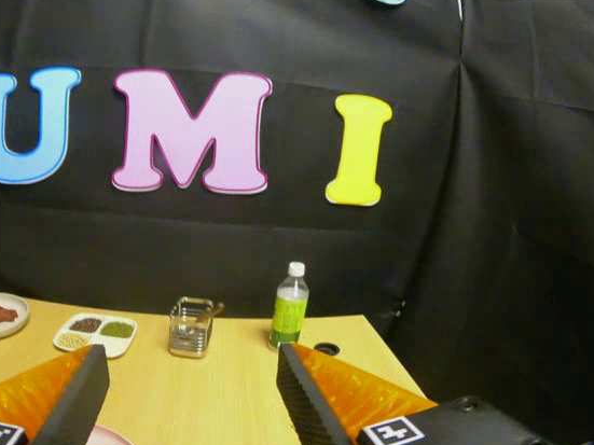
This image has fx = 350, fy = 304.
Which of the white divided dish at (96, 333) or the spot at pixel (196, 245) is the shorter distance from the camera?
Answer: The white divided dish at (96, 333) is the nearer one.
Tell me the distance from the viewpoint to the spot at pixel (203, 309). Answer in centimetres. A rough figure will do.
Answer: 68 centimetres or so.
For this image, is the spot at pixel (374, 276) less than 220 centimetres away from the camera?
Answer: yep
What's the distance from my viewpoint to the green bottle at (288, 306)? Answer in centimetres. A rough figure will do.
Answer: Estimated at 65 centimetres.
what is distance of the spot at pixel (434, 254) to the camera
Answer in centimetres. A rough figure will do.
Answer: It's about 103 centimetres away.
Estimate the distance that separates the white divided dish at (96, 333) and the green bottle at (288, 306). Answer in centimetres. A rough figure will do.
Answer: ~39 centimetres
